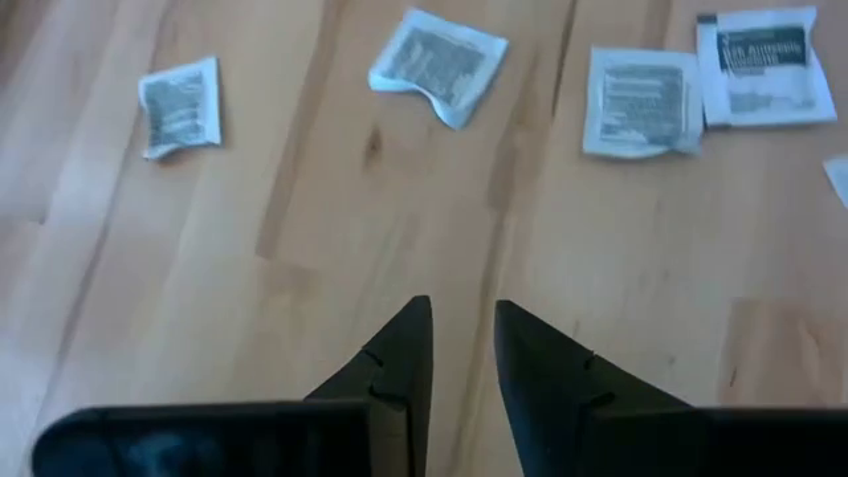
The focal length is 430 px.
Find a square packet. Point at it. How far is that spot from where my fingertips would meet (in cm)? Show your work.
Where the fingertips would meet: pixel (467, 317), depth: about 11.0 cm
Square packet: pixel (643, 98), depth: about 19.7 cm
Ahead = object depth - fingertip depth = 19.7 - 11.0 = 8.7 cm
Right of the fingertips: about 8.9 cm
Down from the fingertips: about -8.5 cm
Distance = sqrt(ahead^2 + right^2 + down^2) = sqrt(8.7^2 + 8.9^2 + (-8.5)^2) = 15.1 cm
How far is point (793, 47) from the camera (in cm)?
19.0
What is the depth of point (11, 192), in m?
0.248
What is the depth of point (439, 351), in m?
0.195
